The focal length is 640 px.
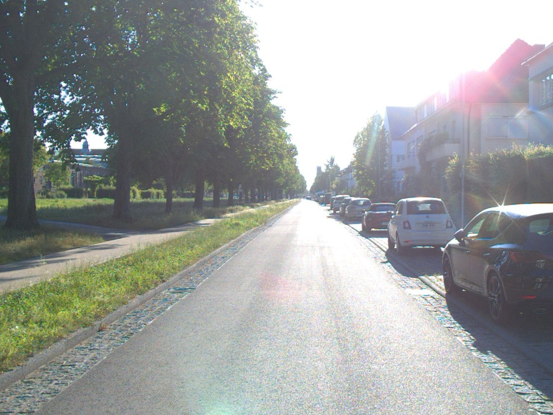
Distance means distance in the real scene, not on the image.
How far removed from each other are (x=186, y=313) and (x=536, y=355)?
462 centimetres

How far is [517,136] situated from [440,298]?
3254 centimetres

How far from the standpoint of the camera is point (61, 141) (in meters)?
28.9

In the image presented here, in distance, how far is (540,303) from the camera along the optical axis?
7.36 meters

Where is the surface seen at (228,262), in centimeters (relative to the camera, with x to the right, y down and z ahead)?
(-115, 127, 1560)

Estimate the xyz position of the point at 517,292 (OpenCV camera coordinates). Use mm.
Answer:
(2844, 957, 7406)

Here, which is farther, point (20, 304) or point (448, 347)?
point (20, 304)

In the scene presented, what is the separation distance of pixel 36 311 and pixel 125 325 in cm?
106

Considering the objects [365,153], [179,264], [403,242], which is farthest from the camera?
[365,153]

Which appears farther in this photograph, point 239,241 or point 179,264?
point 239,241

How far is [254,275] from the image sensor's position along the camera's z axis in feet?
42.6

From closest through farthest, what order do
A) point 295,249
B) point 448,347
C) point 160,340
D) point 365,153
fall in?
1. point 448,347
2. point 160,340
3. point 295,249
4. point 365,153

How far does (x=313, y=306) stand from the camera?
926cm

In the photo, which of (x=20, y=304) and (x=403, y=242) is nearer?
(x=20, y=304)

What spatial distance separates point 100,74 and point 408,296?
16.8 m

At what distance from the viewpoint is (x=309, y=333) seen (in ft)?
24.7

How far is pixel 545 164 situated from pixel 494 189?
456cm

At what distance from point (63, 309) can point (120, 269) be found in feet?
14.1

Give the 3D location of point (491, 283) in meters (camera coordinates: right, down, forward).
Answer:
(2.78, 0.94, 8.14)

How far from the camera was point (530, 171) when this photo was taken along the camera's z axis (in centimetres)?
1931

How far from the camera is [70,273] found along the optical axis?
11447 mm

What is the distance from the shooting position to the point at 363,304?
937 centimetres

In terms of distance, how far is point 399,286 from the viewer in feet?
37.7
